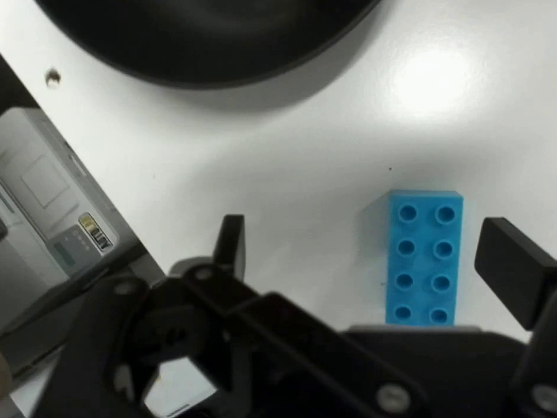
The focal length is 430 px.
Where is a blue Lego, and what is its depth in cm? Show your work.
Pixel: (424, 258)
Opposite edges: (387, 257), (459, 259)
Apparent size = sqrt((459 - 387)**2 + (259 - 257)**2) = 72 px
Physical size ~ 3.2 cm
Depth = focal length * physical size / apparent size = 430 * 3.2 / 72 = 19.1 cm
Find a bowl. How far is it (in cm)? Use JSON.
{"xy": [208, 59], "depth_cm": 18.9}
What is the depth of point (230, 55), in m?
0.194
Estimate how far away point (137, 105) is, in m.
0.244
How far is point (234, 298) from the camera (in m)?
0.102
